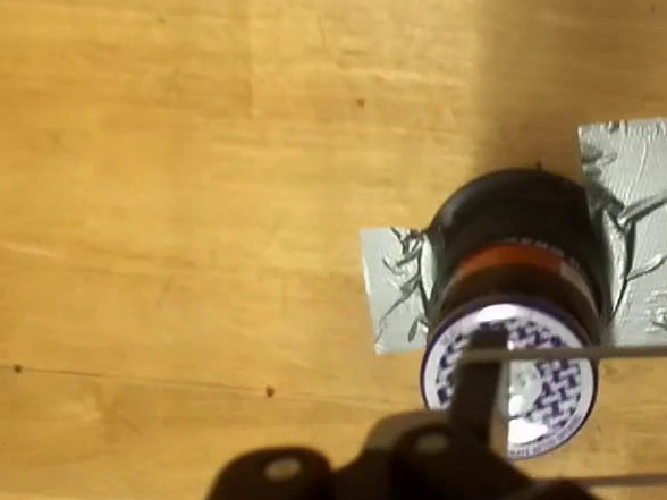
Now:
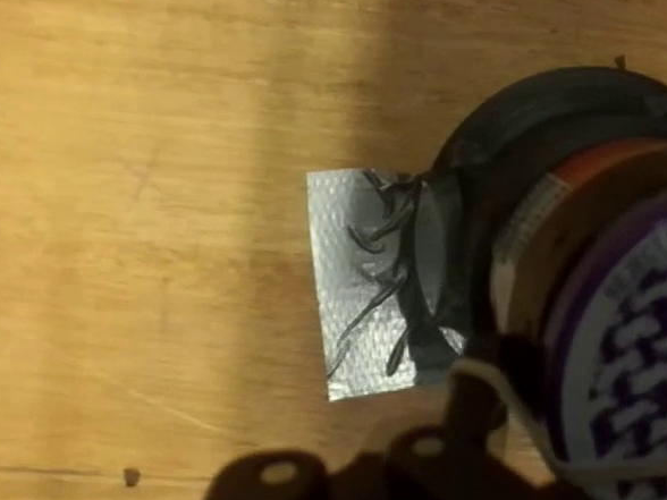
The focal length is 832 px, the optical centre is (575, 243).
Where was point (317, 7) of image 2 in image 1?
[362, 140]
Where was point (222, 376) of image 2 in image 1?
[318, 340]
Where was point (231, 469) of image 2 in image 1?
on the gripper
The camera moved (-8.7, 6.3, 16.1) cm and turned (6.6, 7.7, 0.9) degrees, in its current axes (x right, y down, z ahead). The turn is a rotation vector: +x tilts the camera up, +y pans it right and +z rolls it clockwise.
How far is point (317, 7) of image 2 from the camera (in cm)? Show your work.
In image 1: (362, 140)
Lens distortion: small
Without the rotation = (362, 140) rotated by (-6.6, -7.7, -0.9) degrees = (239, 238)
Parallax in y = 238 − 7 = 231 px
Pixels from centre = 238 − 243 = -5 px
Depth = (focal length × move down − pixels from centre × move ahead) / parallax = (832 × 6.3 − (-5) × 16.1) / 231 = (5241.6 − (-80.5)) / 231 = 5322.1 / 231 = 23.0 cm
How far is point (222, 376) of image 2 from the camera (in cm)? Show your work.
In image 1: (318, 340)
Lens distortion: small
Without the rotation = (318, 340) rotated by (-6.6, -7.7, -0.9) degrees = (185, 452)
Parallax in y = 452 − 376 = 76 px
Pixels from centre = 452 − 243 = 209 px
Depth = (focal length × move down − pixels from centre × move ahead) / parallax = (832 × 6.3 − 209 × 16.1) / 76 = (5241.6 − 3364.9) / 76 = 1876.7 / 76 = 24.7 cm
